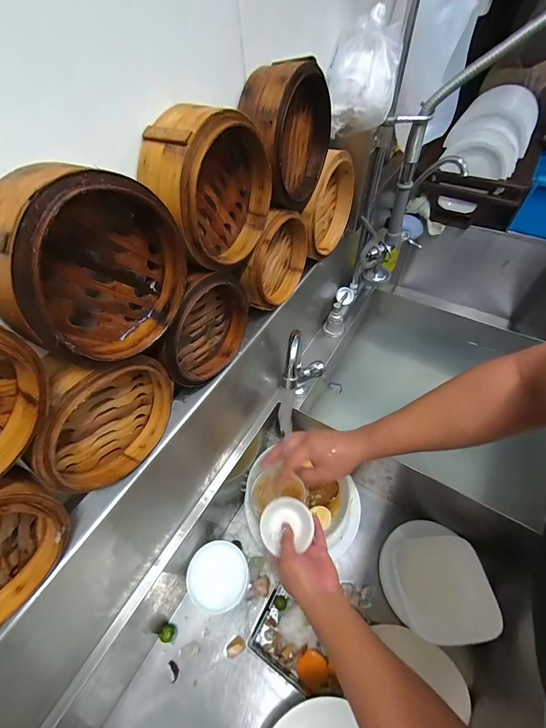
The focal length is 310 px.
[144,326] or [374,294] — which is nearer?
[144,326]

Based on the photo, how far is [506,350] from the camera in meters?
0.781

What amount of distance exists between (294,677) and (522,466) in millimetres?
626

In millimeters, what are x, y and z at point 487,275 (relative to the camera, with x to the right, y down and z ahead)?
(735, -304, 1070)

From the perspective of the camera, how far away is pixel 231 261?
365 mm

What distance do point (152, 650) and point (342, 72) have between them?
1006mm

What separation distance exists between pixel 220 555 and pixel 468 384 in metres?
0.511

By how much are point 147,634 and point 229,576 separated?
0.183 metres

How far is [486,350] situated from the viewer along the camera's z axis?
0.803 meters

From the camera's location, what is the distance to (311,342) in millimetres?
752

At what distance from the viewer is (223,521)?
69.7 centimetres

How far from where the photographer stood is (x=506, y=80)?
897 mm

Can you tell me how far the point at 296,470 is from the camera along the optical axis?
1.600 feet

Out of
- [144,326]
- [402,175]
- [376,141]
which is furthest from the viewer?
[402,175]

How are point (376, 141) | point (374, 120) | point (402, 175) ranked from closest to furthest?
point (374, 120), point (376, 141), point (402, 175)

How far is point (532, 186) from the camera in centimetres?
81.8

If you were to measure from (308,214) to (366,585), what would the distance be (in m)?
0.700

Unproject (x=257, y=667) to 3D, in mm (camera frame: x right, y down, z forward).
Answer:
(-28, 541, 557)

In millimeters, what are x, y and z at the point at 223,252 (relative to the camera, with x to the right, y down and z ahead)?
(-60, -134, 377)

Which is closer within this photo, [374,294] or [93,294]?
[93,294]

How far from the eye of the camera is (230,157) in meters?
0.331

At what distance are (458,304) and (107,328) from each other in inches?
49.59
